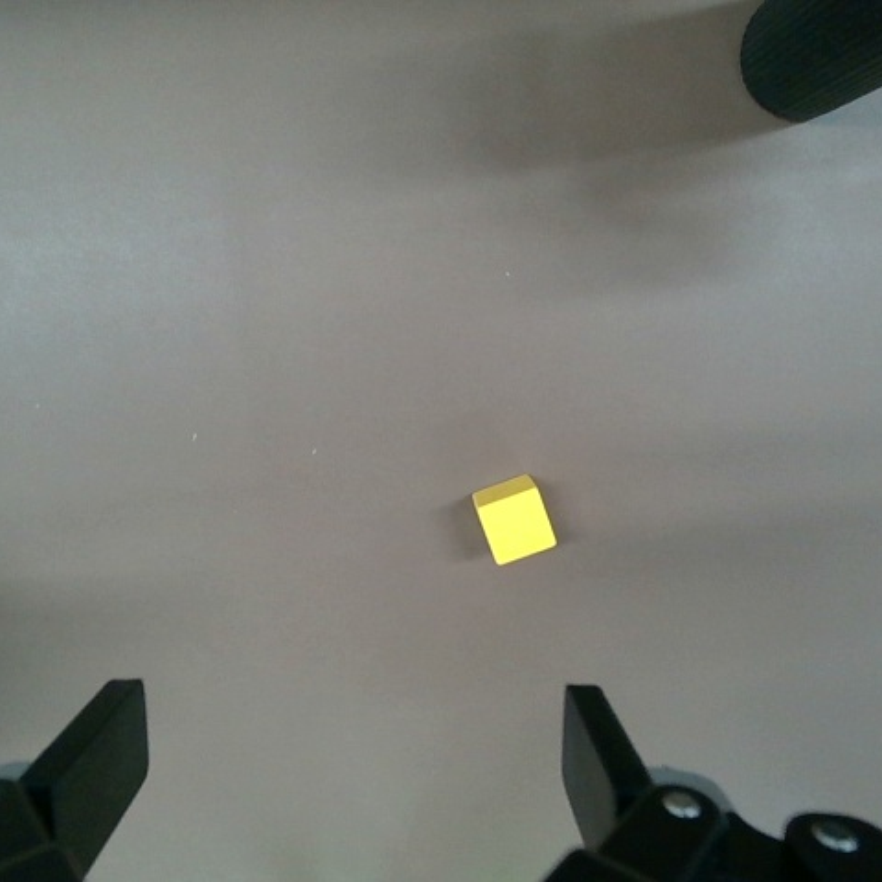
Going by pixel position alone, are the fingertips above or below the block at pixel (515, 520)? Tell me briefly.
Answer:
In the image, the fingertips are below the block at pixel (515, 520).
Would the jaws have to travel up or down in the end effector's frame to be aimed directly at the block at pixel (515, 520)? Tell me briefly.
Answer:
The gripper should go down.
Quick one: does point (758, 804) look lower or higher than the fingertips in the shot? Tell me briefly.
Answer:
In the shot, point (758, 804) appears lower than the fingertips.
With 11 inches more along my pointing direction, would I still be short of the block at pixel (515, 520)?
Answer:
yes
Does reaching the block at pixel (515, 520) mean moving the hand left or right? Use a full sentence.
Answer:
The block at pixel (515, 520) is positioned to the gripper's right.
